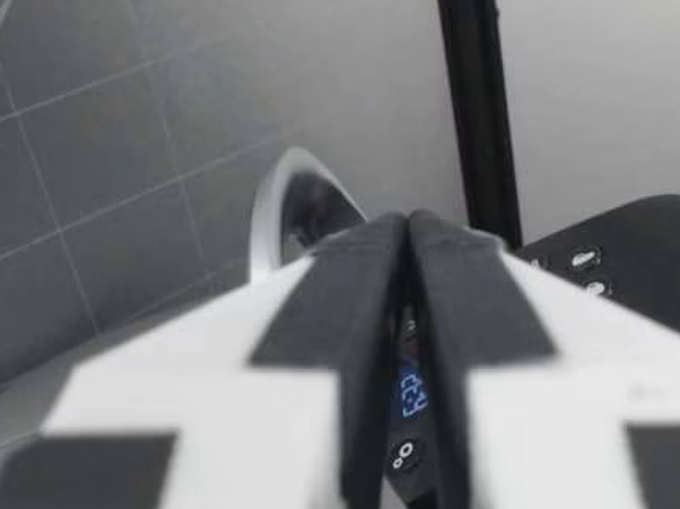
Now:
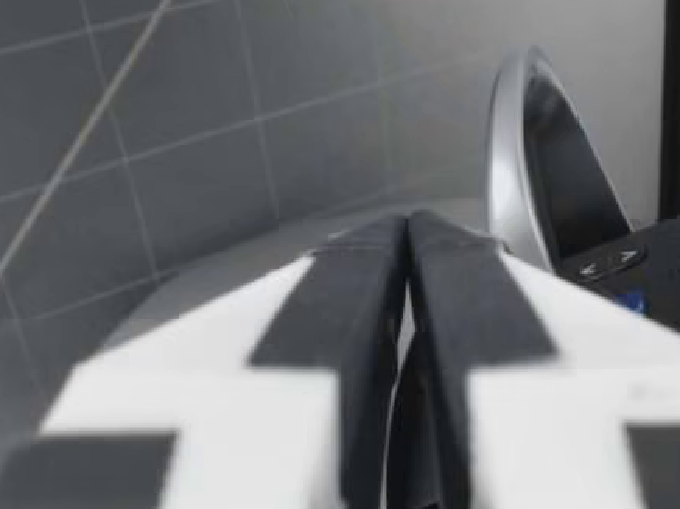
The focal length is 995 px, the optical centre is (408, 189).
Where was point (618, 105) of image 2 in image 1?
[419, 163]
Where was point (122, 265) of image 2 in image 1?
out of view
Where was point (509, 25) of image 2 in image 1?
[300, 105]
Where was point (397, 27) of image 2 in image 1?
[188, 122]
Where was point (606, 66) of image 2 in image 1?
[401, 129]
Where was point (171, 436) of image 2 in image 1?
on the gripper
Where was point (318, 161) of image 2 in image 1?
[128, 261]
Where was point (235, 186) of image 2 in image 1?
[45, 299]
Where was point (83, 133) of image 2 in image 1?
out of view
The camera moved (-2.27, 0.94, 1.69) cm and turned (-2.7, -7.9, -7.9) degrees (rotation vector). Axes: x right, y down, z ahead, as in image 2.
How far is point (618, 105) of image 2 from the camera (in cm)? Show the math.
Match in image 1: (419, 163)
Lens distortion: small
With the camera's turn undone = (419, 163) rotated by (2.7, 7.9, 7.9) degrees = (564, 127)
Disparity in x = 564 − 618 = -54 px
Pixels from centre = 564 − 408 = 156 px
Depth = (focal length × move right − pixels from centre × move ahead) / disparity = (995 × (-2.27) − 156 × 1.69) / (-54) = (-2258.65 − 263.64) / (-54) = -2522.29 / (-54) = 46.7 cm
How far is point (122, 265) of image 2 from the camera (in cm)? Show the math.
Match in image 1: out of view, so can't triangulate
Depth ≈ 36.6 cm
